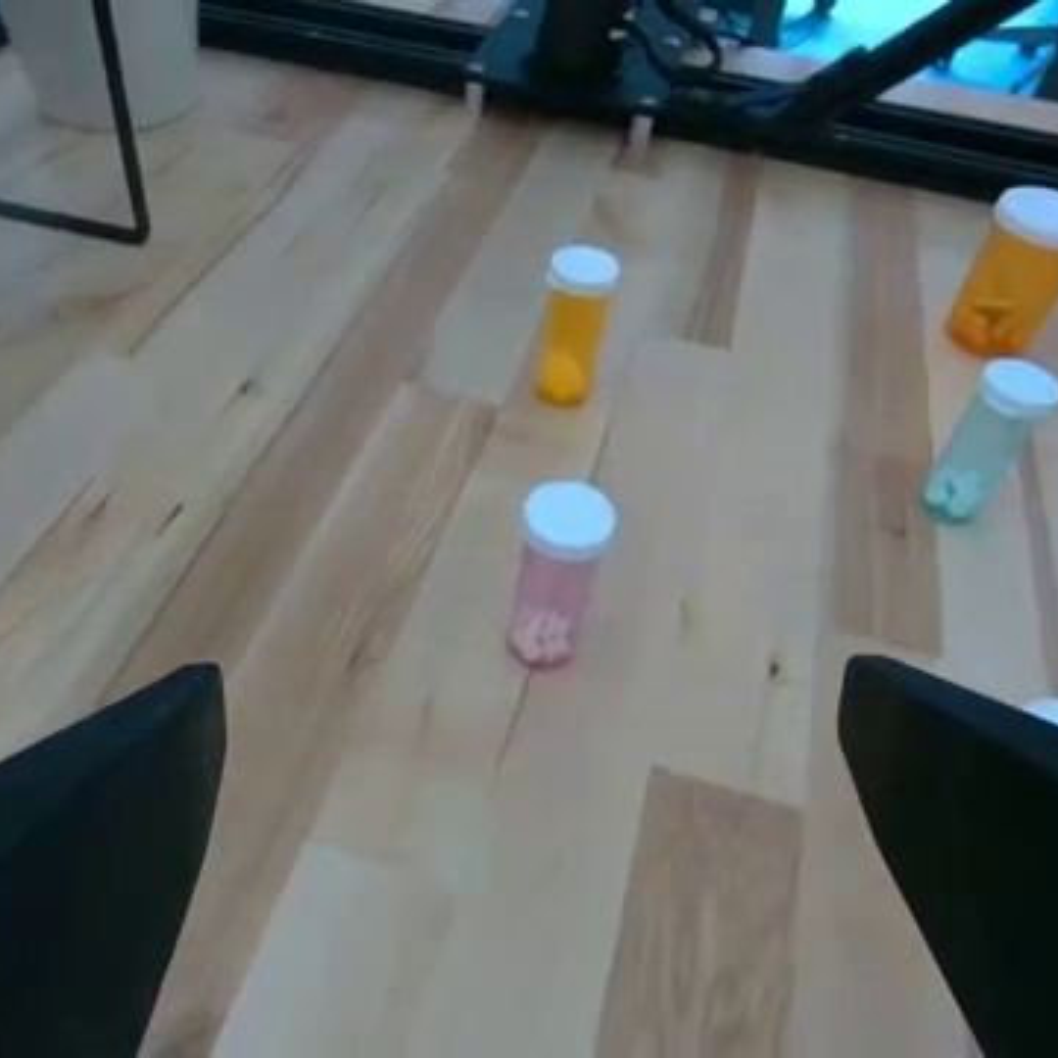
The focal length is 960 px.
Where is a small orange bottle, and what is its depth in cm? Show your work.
Pixel: (583, 277)
Edge pixels: (562, 405), (588, 248)
Size in the image = √((588 - 562)² + (405 - 248)²) = 159 px
Actual size ≈ 6.5 cm
Depth = focal length · actual size / size in the image = 960 · 6.5 / 159 = 39.2 cm
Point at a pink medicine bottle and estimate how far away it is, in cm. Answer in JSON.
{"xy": [568, 512], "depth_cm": 27.1}
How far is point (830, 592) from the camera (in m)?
0.34
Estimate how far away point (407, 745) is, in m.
0.29
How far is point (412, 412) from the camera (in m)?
0.39
